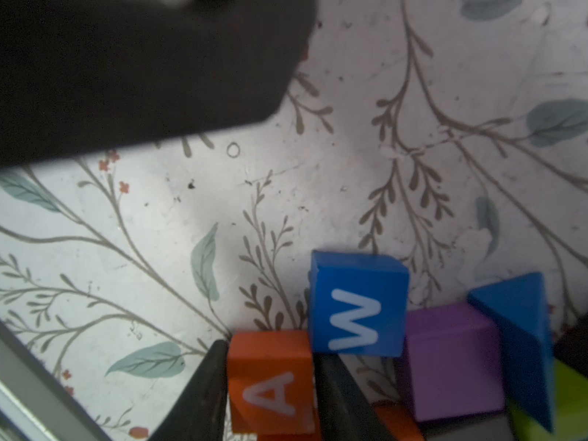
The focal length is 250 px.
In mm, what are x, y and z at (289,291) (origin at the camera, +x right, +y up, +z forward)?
(-2, -26, 99)

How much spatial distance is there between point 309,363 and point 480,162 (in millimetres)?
90

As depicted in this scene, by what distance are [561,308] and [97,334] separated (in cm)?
18.6

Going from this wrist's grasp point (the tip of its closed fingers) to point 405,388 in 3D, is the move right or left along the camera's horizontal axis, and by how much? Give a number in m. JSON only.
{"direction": "right", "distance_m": 0.049}

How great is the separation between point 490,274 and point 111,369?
0.158 meters

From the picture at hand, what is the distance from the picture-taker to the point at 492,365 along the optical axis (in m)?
0.089

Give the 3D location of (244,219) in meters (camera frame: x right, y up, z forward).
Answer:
(-0.019, 0.000, 0.094)

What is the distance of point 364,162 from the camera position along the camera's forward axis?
9.3 cm

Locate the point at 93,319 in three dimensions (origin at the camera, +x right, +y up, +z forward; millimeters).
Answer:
(-84, -39, 97)

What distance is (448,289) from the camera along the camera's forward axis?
10.2cm

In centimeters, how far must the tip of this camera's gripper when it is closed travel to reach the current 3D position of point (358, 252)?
5.1

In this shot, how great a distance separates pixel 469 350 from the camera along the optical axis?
3.48 inches

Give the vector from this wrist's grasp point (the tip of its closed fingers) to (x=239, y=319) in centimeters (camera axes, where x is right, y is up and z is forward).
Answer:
(-1.4, 1.2, 0.4)

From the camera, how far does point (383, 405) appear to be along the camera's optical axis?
106 mm

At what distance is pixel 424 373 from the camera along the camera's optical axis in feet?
0.292

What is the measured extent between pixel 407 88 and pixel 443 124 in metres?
0.017

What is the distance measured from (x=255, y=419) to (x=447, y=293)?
0.274 ft

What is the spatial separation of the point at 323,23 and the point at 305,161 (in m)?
0.044

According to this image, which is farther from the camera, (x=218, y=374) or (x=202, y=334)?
(x=202, y=334)

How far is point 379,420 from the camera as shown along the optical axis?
0.063 meters

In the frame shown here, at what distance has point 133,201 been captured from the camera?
9.1 centimetres

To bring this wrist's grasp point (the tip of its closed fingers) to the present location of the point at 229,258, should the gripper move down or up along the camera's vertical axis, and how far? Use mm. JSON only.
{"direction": "up", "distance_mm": 36}

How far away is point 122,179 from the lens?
8.9cm
